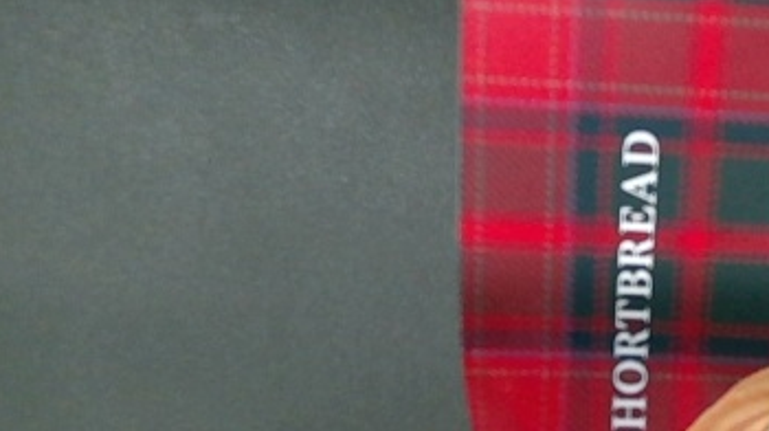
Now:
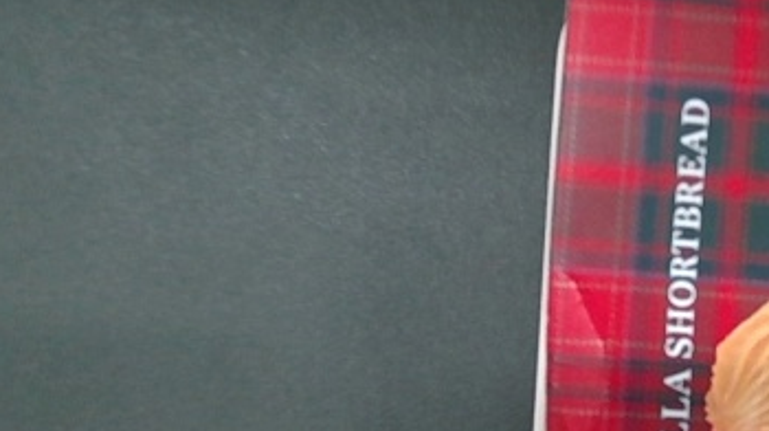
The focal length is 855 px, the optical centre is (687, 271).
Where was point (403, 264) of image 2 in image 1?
[443, 240]
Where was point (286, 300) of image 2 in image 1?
[338, 274]
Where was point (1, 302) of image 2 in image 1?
[79, 281]
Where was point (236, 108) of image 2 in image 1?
[284, 99]
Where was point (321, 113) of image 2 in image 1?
[364, 102]
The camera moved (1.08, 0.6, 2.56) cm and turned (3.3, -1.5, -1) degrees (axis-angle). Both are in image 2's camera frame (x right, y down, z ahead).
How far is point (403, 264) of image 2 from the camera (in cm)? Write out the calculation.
In image 1: (443, 240)
Lens distortion: small
With the camera's turn undone = (443, 240) rotated by (-3.3, 1.5, 1) degrees = (467, 285)
Disparity in x = 467 - 403 = 64 px
Pixels from centre = 467 - 687 = -220 px
Depth = (focal length * move right - pixels from centre * move ahead) / disparity = (855 * 1.08 - (-220) * 2.56) / 64 = (923.4 - (-563.2)) / 64 = 1486.6 / 64 = 23.2 cm
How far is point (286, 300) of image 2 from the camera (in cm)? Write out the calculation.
In image 1: (338, 274)
Lens distortion: small
With the camera's turn undone = (338, 274) rotated by (-3.3, 1.5, 1) degrees = (363, 317)
Disparity in x = 363 - 286 = 77 px
Pixels from centre = 363 - 687 = -324 px
Depth = (focal length * move right - pixels from centre * move ahead) / disparity = (855 * 1.08 - (-324) * 2.56) / 77 = (923.4 - (-829.44)) / 77 = 1752.84 / 77 = 22.8 cm
